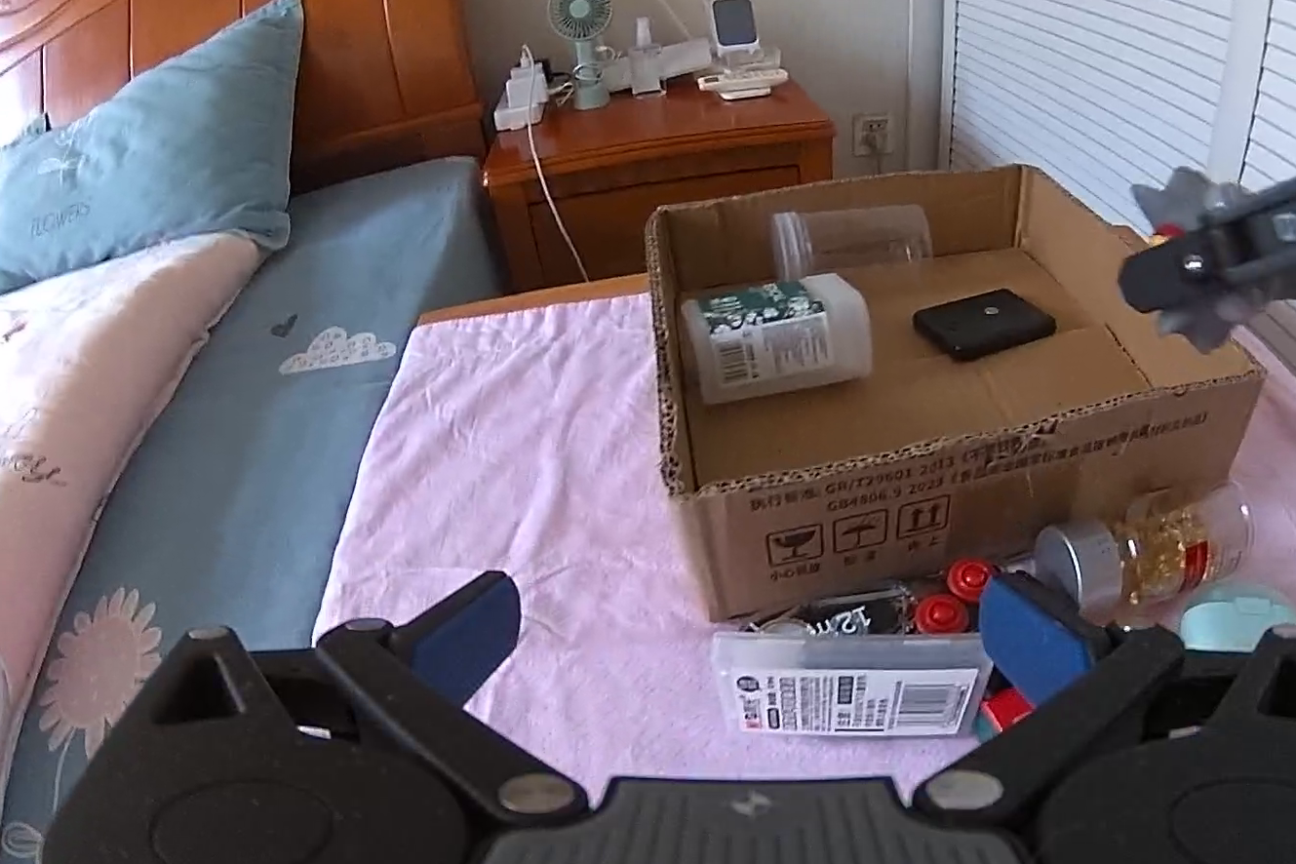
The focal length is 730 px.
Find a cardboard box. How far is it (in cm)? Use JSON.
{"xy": [923, 462], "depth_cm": 24.0}
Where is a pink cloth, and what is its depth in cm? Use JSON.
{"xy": [512, 450], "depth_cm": 36.9}
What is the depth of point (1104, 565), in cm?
24.2
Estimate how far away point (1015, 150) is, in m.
1.080
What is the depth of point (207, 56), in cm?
74.5
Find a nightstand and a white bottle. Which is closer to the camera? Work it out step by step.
Nightstand: pixel (625, 159), depth ≈ 89.9 cm
White bottle: pixel (783, 335), depth ≈ 33.0 cm
Compare the depths: 33.0 < 89.9
Closer: white bottle
